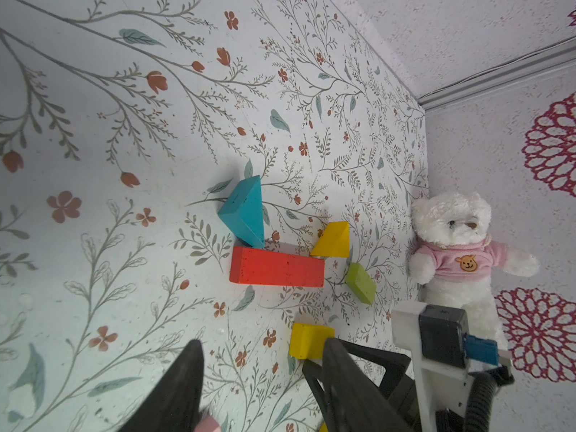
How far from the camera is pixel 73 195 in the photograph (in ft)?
0.439

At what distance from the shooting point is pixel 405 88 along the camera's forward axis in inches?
23.06

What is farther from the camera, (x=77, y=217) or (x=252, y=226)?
(x=252, y=226)

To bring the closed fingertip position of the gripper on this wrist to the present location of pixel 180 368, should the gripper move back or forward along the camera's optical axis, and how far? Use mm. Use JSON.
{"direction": "back", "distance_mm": 21}

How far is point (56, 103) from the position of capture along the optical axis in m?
0.130

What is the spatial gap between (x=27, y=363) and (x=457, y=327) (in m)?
0.264

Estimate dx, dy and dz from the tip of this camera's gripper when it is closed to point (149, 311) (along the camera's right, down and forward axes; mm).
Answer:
(-88, 12, 65)

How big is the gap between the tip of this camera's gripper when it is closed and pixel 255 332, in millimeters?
141

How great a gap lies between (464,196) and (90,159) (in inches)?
23.31

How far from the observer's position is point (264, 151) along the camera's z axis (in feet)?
0.802

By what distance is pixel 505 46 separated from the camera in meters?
0.535

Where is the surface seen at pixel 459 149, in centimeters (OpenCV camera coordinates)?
(43.8, -16.1, 66.5)

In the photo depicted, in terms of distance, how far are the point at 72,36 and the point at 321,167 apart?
0.829 ft

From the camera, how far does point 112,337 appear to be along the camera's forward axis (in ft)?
0.473

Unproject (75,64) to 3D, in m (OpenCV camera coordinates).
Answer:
(-0.131, -0.087, 0.137)

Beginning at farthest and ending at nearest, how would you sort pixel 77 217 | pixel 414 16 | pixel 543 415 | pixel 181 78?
pixel 543 415, pixel 414 16, pixel 181 78, pixel 77 217

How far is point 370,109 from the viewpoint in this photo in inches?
16.96

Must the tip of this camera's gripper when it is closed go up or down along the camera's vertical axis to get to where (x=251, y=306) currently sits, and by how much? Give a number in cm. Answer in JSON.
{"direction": "down", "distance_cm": 2.9}

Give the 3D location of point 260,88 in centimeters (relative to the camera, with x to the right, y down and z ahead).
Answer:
(-3.0, -12.3, 24.6)

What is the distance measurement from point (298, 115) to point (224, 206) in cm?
15.0

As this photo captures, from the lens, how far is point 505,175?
60.5 centimetres

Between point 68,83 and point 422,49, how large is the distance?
61.3 centimetres

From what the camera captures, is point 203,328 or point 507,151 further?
point 507,151

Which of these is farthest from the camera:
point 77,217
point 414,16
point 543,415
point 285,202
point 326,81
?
point 543,415

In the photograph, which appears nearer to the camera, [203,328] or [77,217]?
[77,217]

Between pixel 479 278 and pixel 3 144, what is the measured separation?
2.184ft

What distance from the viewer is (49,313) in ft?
0.405
